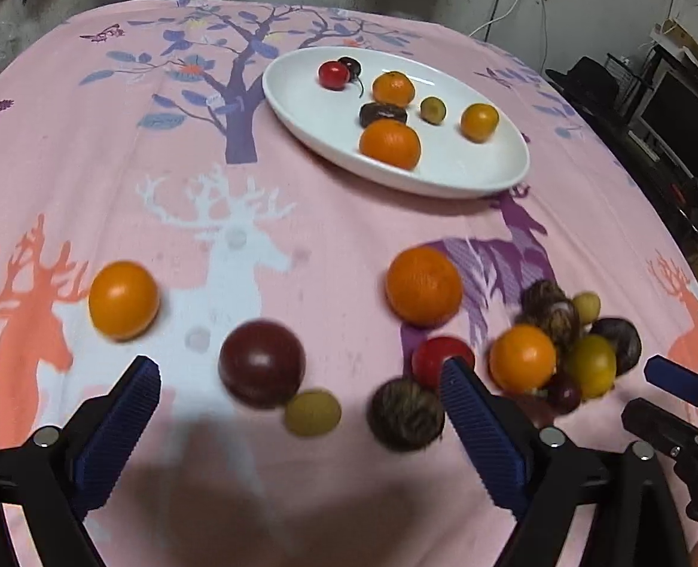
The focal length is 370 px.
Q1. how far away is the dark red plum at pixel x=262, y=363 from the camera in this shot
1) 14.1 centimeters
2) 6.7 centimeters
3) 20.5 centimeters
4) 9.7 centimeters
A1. 1) 14.1 centimeters

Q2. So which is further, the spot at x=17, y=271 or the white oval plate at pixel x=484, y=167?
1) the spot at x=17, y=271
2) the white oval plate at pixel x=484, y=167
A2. 2) the white oval plate at pixel x=484, y=167

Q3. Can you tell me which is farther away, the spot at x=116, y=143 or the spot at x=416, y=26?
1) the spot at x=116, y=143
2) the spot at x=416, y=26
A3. 2) the spot at x=416, y=26

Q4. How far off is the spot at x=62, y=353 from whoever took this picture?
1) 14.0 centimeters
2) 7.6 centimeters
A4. 1) 14.0 centimeters

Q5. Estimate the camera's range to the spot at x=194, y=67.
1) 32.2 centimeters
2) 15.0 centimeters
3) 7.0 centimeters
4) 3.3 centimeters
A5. 1) 32.2 centimeters

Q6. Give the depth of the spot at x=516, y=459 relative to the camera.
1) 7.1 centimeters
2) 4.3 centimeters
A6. 1) 7.1 centimeters

